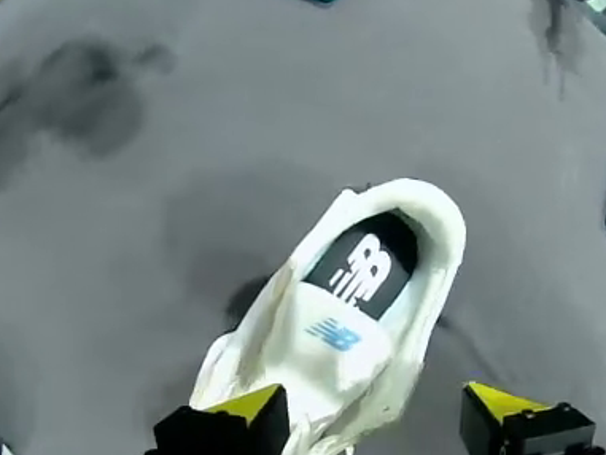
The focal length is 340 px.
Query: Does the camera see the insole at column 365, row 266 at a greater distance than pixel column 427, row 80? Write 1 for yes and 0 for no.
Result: 0
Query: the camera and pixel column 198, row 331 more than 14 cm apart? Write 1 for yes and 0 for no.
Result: 1
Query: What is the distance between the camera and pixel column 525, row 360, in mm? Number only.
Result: 252
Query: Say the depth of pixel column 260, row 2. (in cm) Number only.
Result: 30.1
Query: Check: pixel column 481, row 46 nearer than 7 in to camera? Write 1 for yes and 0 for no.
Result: 0
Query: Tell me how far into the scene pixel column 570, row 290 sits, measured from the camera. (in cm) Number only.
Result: 26.3
